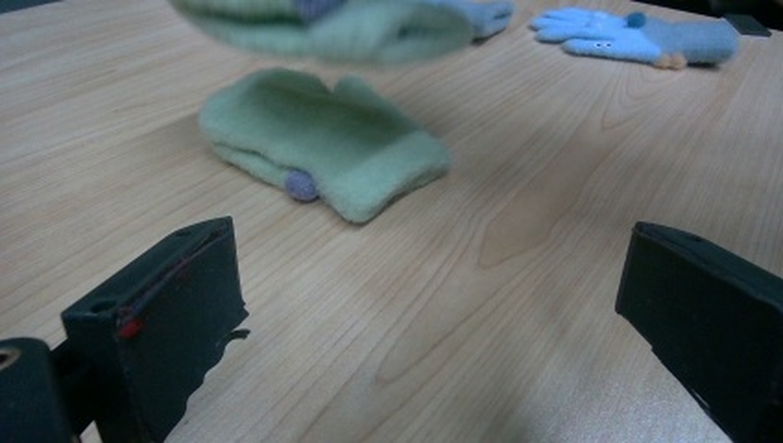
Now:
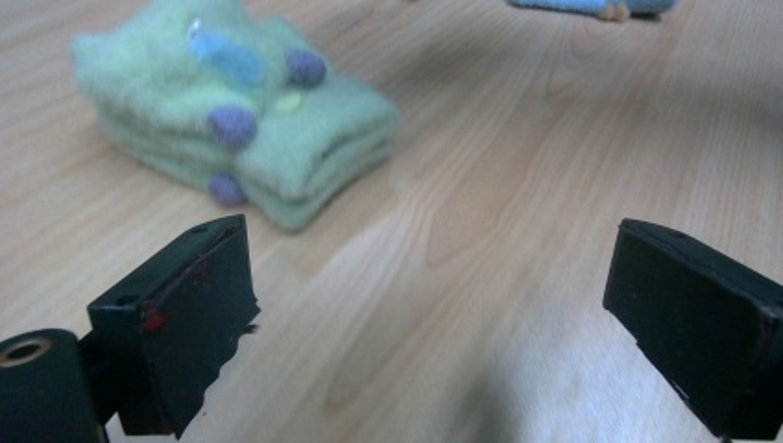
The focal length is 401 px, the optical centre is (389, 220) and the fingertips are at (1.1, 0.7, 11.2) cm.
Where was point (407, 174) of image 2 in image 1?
[463, 188]
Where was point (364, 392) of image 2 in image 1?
[413, 372]
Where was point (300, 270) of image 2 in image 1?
[359, 260]
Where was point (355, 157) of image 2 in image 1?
[417, 179]
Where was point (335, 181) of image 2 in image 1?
[397, 192]
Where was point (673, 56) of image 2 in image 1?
[733, 101]
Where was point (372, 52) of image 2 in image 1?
[434, 88]
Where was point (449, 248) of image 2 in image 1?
[502, 253]
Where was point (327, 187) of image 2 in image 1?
[390, 195]
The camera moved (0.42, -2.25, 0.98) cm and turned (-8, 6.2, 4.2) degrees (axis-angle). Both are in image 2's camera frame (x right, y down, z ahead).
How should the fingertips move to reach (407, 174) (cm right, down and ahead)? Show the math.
In image 1: (463, 188)
Lens distortion: small
Without the rotation = (463, 188) rotated by (8, -6.2, -4.2) degrees = (415, 128)
Disparity in y = 128 − 174 = -46 px
Pixels from centre = 128 − 220 = -92 px
Depth = (focal length × move down − pixels from centre × move ahead) / disparity = (401 × (-2.25) − (-92) × 0.98) / (-46) = (-902.25 − (-90.16)) / (-46) = -812.09 / (-46) = 17.7 cm
Right of the camera = (x − centre x) × depth / focal length = (407 − 389) × 17.7 / 401 = 0.8 cm
Down from the camera = (y − centre y) × depth / focal length = (174 − 220) × 17.7 / 401 = -2.0 cm
Offset = (right, down, depth) − fingertips = (0.8, -2.0, 17.7) − (1.1, 0.7, 11.2) = (-0.3, -2.7, 6.5) cm
Between the fingers? no
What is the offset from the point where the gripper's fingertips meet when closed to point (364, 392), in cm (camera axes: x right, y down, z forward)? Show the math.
In image 1: (413, 372)
Lens distortion: small
Without the rotation = (413, 372) rotated by (8, -6.2, -4.2) degrees = (378, 310)
Disparity in y = 310 − 392 = -82 px
Pixels from centre = 310 − 220 = 90 px
Depth = (focal length × move down − pixels from centre × move ahead) / disparity = (401 × (-2.25) − 90 × 0.98) / (-82) = (-902.25 − 88.2) / (-82) = -990.45 / (-82) = 12.1 cm
Right of the camera = (x − centre x) × depth / focal length = (364 − 389) × 12.1 / 401 = -0.8 cm
Down from the camera = (y − centre y) × depth / focal length = (392 − 220) × 12.1 / 401 = 5.2 cm
Offset = (right, down, depth) − fingertips = (-0.8, 5.2, 12.1) − (1.1, 0.7, 11.2) = (-1.9, 4.5, 0.9) cm
Between the fingers? no
